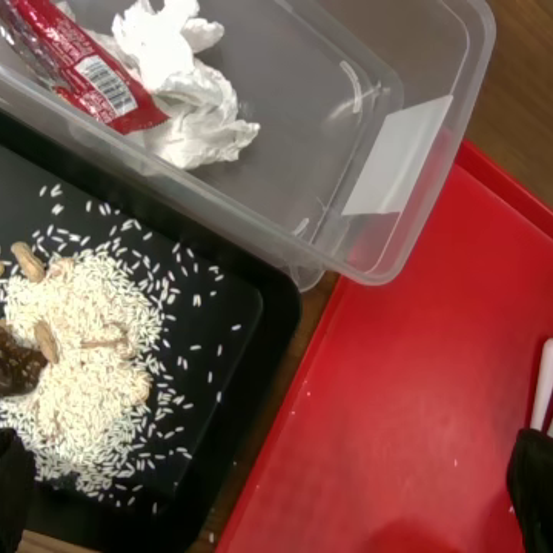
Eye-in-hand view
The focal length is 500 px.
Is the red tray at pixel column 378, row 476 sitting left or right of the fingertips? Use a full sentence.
Compared with the jaws, the red tray is off to the right.

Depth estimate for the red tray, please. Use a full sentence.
From where the picture was taken, the red tray is about 385 millimetres away.

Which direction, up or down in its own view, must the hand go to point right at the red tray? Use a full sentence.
In the camera picture, the jaws need to travel toward the red tray by going down.

